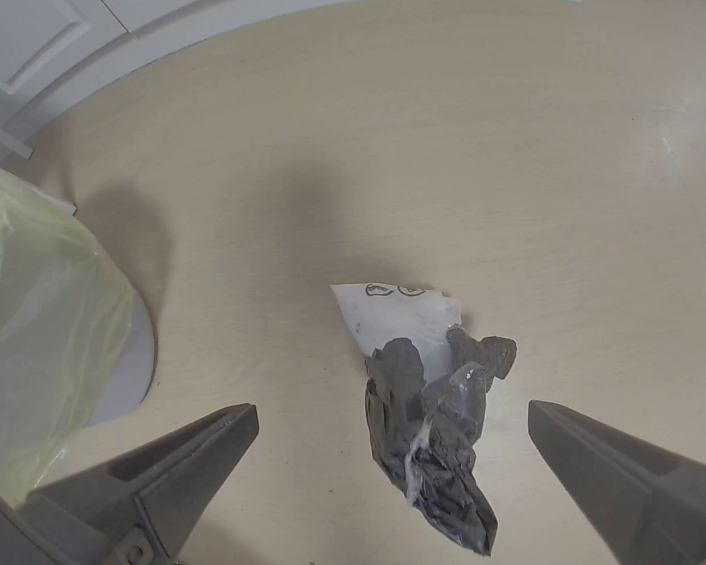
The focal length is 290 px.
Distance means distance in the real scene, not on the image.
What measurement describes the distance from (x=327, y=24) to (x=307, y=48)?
0.201ft

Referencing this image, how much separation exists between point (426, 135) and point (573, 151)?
0.18 meters

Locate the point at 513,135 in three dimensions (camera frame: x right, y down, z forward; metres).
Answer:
(0.186, -0.171, 0.289)

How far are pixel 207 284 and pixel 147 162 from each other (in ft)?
0.74

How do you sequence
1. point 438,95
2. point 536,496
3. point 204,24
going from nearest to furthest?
point 536,496 → point 438,95 → point 204,24

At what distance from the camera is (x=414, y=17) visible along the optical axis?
0.34 meters

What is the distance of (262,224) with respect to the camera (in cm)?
31.7

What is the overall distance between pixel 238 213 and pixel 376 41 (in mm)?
307

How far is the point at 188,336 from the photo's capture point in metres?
0.31

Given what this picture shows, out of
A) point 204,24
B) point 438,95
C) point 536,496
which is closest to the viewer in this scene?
point 536,496

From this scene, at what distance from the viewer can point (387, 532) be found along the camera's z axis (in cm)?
25.2

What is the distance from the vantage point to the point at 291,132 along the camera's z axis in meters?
0.33

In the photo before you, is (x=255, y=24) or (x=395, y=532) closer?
(x=395, y=532)

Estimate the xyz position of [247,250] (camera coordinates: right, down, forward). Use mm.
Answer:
(-115, -34, 315)

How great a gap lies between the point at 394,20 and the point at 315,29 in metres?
0.12

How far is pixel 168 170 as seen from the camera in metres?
0.35

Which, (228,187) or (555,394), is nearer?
(555,394)

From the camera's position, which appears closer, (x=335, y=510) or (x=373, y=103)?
(x=335, y=510)

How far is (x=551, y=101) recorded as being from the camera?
289mm

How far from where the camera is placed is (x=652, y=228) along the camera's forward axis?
24.8 centimetres

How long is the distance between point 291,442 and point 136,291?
255mm

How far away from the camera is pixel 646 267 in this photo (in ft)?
0.80

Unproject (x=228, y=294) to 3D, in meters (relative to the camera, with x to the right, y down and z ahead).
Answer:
(-0.135, 0.014, 0.312)
